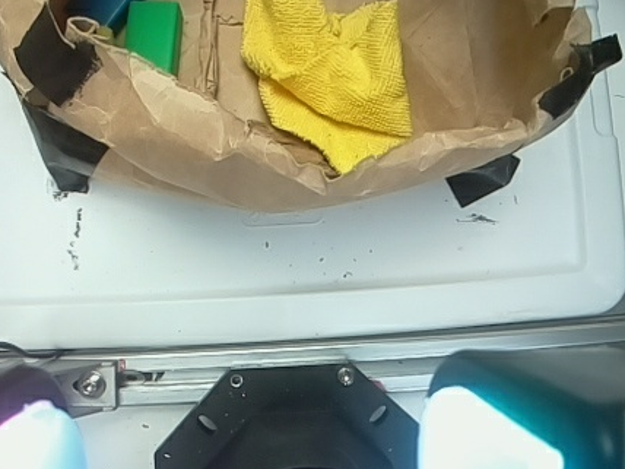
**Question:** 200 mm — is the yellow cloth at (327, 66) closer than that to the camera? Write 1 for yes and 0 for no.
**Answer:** 0

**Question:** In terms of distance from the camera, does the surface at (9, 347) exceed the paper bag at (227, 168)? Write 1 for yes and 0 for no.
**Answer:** 1

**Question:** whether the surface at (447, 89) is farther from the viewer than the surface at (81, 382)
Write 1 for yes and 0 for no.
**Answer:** 1

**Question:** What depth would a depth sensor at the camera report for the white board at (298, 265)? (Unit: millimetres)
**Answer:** Looks like 280 mm.

